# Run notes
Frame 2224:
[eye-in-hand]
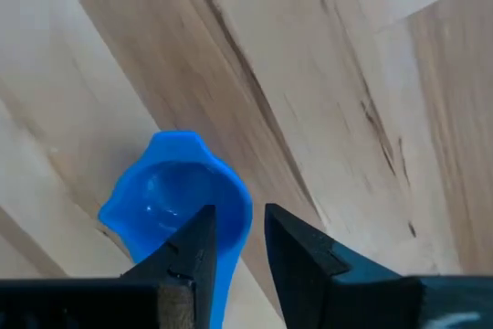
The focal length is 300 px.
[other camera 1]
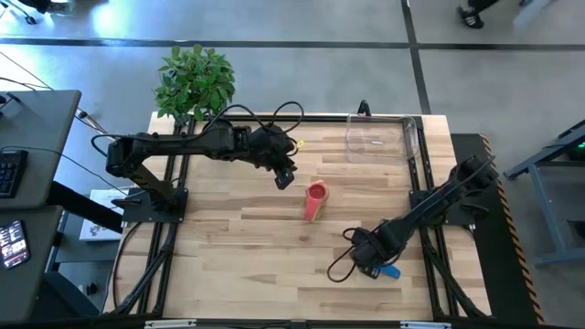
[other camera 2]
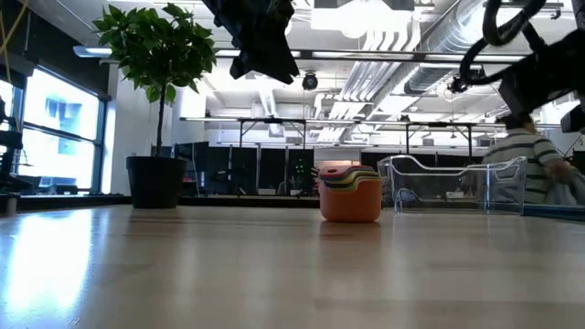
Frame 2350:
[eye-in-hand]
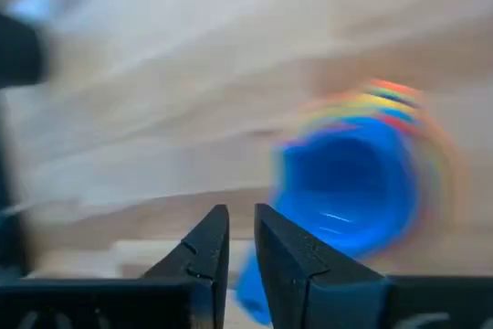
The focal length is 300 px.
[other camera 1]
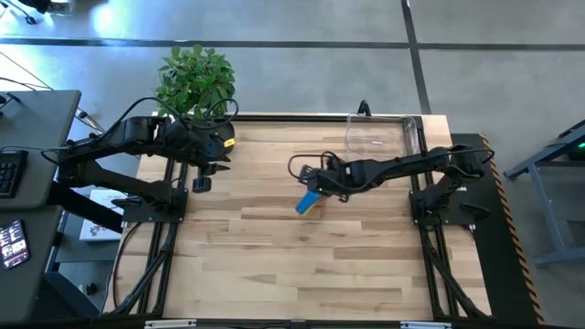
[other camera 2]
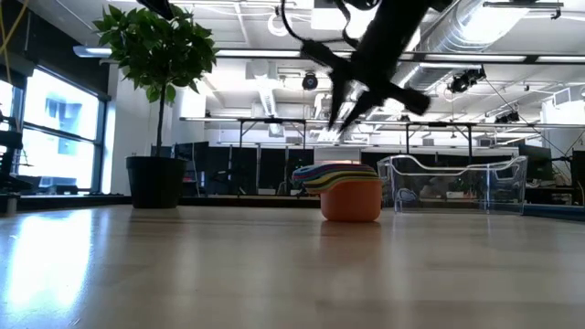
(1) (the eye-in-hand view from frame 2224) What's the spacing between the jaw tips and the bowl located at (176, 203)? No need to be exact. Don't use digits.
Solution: Four centimetres.
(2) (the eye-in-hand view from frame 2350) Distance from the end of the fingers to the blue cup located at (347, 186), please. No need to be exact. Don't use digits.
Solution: Six centimetres.
